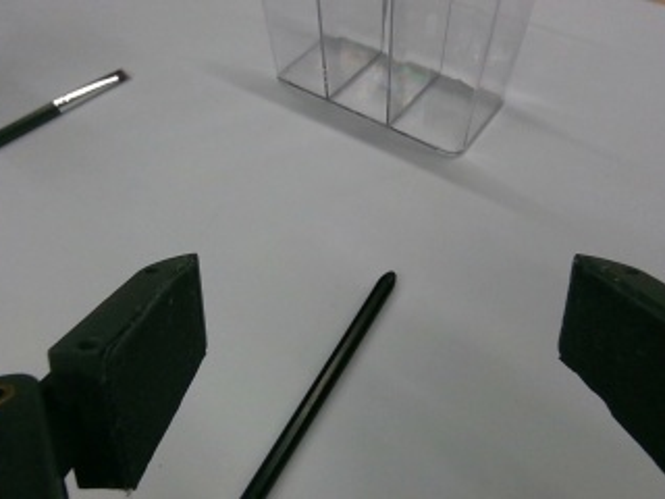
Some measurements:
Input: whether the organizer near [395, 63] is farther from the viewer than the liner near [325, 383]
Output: yes
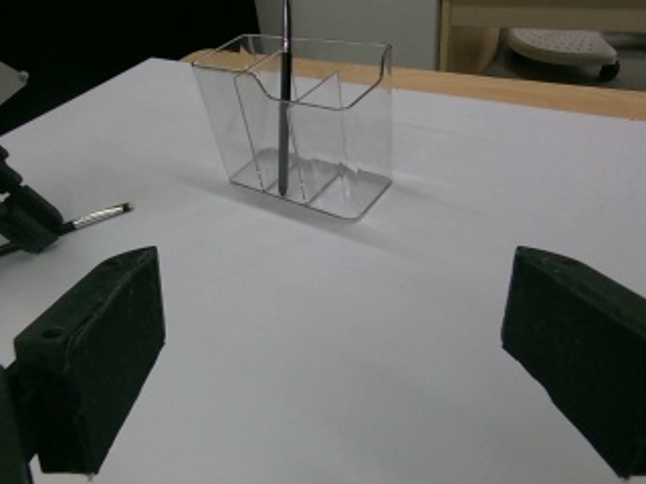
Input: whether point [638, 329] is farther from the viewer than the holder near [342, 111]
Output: no
